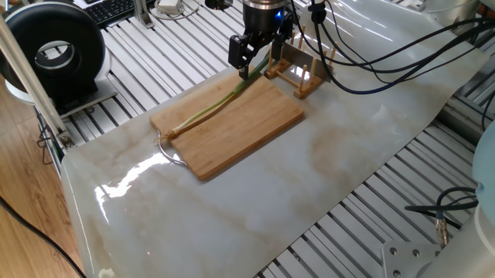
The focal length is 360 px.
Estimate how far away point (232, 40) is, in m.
0.64
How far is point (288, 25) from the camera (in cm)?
70.1
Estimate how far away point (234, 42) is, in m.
0.64
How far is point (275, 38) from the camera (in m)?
0.69
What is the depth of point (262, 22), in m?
0.62
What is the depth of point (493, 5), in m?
0.35
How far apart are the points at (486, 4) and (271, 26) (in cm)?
33.6
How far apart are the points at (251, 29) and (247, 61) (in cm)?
6.5
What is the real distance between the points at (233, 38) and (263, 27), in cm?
5.8
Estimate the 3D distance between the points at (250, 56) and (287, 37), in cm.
10.0
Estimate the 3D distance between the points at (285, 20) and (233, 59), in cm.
13.0
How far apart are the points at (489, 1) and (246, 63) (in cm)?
40.7
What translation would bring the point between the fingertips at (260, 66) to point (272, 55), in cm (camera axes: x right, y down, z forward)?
2.7, -2.8, 1.6
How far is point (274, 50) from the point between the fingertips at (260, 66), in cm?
4.6
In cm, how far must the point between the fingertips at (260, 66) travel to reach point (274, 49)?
4.6
